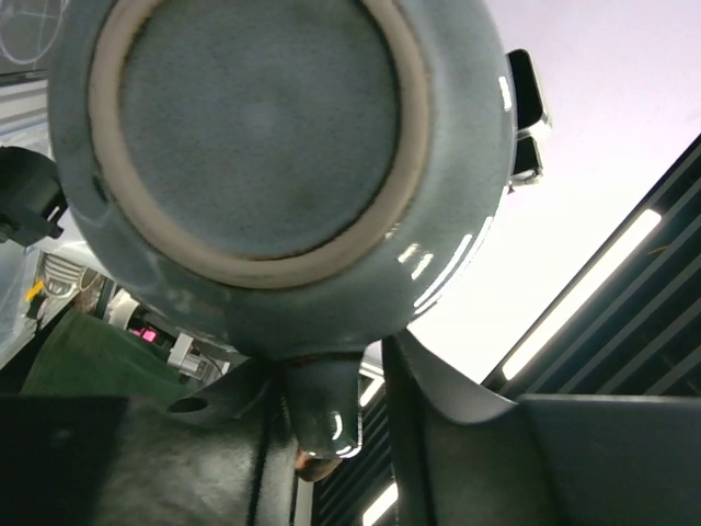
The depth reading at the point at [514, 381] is 240.3 cm.
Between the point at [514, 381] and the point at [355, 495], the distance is 195.2 cm.
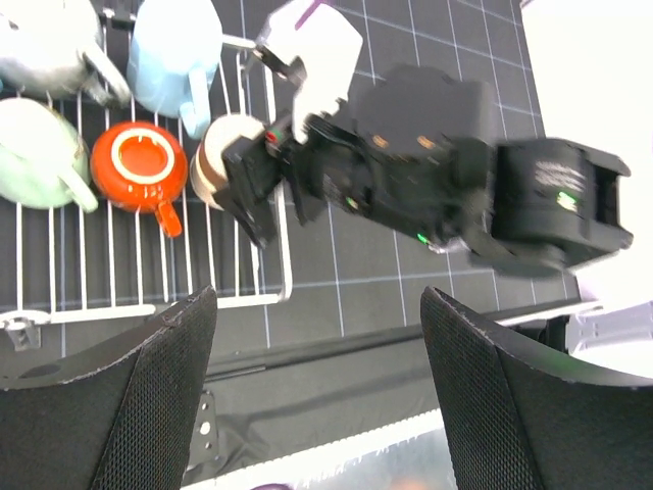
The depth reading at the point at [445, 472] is 56.7 cm.
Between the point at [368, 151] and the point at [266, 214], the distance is 12.8 cm.
